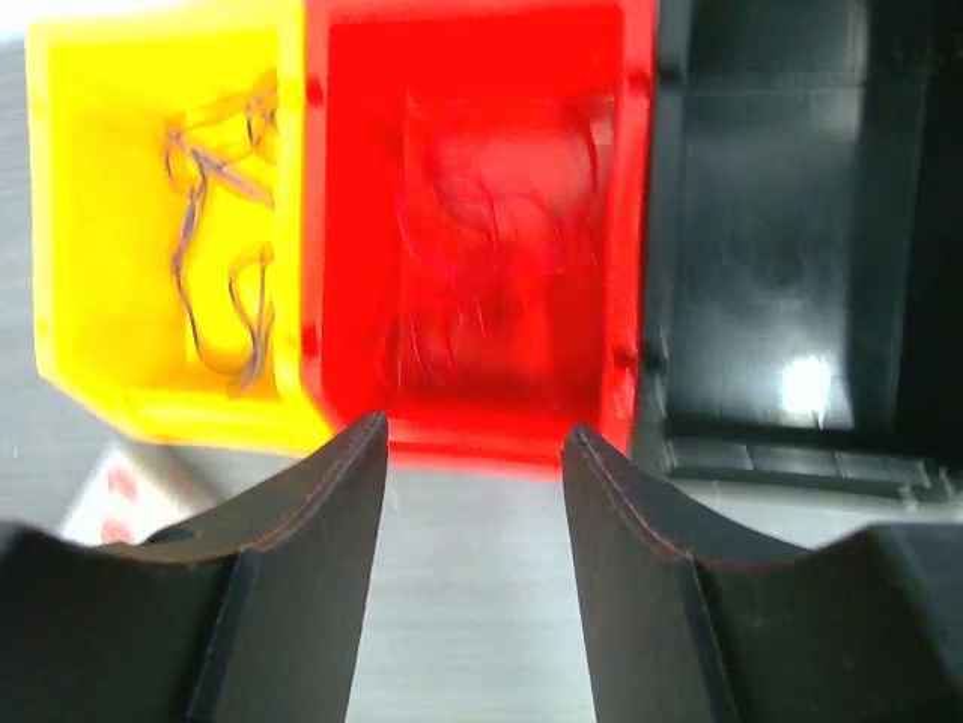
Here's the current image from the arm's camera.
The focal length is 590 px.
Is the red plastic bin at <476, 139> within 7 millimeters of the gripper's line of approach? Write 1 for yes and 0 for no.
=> 0
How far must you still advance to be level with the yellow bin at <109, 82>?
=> 169 millimeters
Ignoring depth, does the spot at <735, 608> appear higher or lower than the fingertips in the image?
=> lower
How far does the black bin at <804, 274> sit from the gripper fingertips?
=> 180 millimeters
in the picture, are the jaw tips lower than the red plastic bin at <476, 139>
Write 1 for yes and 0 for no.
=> 1
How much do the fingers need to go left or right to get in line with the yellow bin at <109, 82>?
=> left by 159 millimeters
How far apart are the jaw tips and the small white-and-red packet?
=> 234 millimeters
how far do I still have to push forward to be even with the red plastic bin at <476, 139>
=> 172 millimeters
